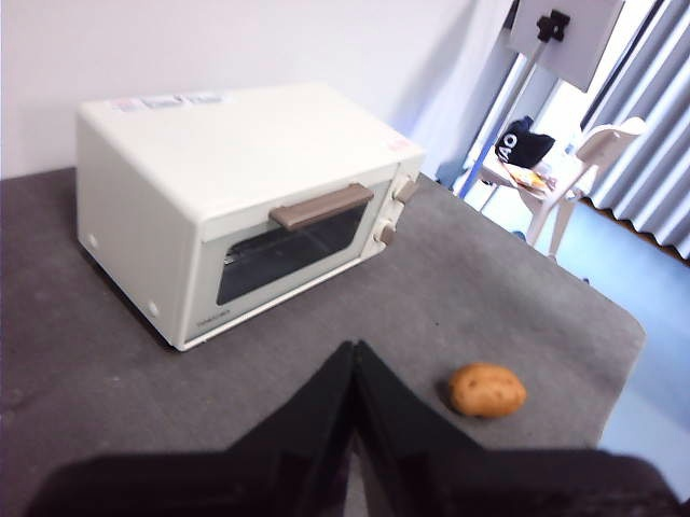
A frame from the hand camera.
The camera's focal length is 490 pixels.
* **deeper of the point at (342, 25) and the point at (293, 498):** point at (342, 25)
* **deeper of the point at (380, 111) and the point at (149, 117):** point at (380, 111)
* **deeper of the point at (671, 422) and the point at (105, 303):** point at (671, 422)
